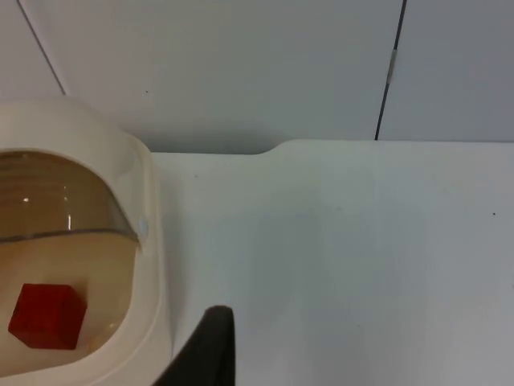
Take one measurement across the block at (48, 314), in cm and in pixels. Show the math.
Actual span ≈ 6.8 cm
Endpoints: (39, 348), (56, 284)
Apparent span = √((56 − 39)² + (348 − 284)²) = 66 px
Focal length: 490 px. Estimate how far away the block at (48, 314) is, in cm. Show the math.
Distance = focal length × actual span / apparent span = 490 × 6.8 / 66 = 50.5 cm
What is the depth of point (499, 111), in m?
0.594
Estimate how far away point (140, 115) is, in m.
0.649
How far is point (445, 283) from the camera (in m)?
0.529
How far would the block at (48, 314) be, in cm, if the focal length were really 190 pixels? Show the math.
Distance = focal length × actual span / apparent span = 190 × 6.8 / 66 = 19.6 cm
